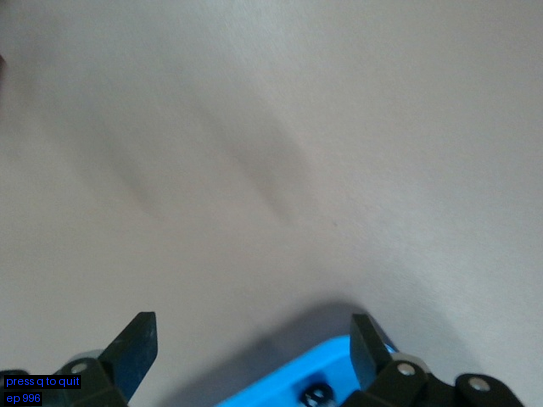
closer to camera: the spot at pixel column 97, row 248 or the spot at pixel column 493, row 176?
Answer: the spot at pixel column 493, row 176
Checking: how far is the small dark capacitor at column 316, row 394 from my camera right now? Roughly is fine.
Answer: approx. 26 centimeters
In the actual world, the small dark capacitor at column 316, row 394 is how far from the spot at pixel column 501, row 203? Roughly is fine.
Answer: approx. 20 centimeters
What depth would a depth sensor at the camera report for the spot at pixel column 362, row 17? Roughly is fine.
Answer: approx. 21 centimeters
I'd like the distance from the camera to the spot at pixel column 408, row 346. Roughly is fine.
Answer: approx. 26 centimeters
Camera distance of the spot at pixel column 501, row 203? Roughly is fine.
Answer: approx. 23 centimeters
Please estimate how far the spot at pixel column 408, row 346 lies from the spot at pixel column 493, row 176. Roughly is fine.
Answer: approx. 14 centimeters
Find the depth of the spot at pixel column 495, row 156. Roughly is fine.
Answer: approx. 22 centimeters
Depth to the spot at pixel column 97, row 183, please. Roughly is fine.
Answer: approx. 25 centimeters
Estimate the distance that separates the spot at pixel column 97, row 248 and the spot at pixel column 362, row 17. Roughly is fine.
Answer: approx. 26 centimeters
